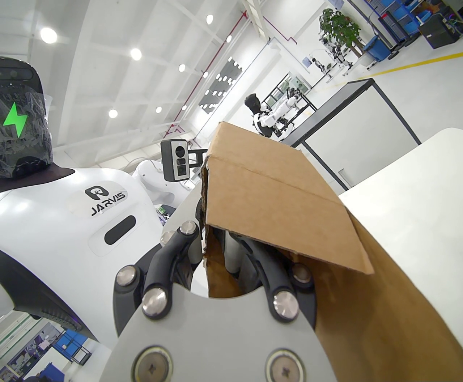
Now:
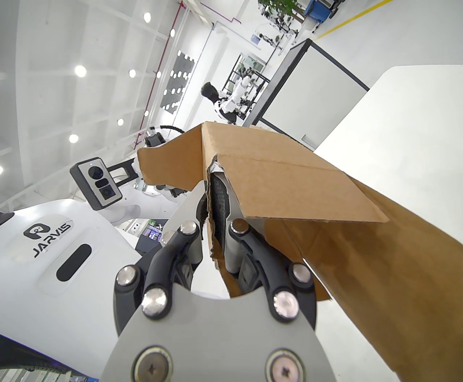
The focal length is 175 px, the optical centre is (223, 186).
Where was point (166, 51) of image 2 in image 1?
[218, 54]
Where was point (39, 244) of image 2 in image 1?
[98, 205]
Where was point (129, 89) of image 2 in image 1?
[175, 81]
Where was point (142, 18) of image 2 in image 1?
[204, 19]
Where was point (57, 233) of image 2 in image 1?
[113, 199]
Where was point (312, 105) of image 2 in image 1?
[357, 141]
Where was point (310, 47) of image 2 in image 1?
[371, 86]
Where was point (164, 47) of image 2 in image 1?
[217, 50]
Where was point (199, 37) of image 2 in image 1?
[253, 48]
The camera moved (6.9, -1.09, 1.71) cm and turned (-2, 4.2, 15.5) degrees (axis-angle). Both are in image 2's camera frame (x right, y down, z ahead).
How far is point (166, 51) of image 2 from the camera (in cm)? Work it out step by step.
In image 1: (218, 54)
Lens distortion: too large to triangulate
Estimated depth ≈ 617.5 cm
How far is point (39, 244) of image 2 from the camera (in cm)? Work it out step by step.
In image 1: (98, 205)
Lens distortion: too large to triangulate
Estimated depth ≈ 25.7 cm
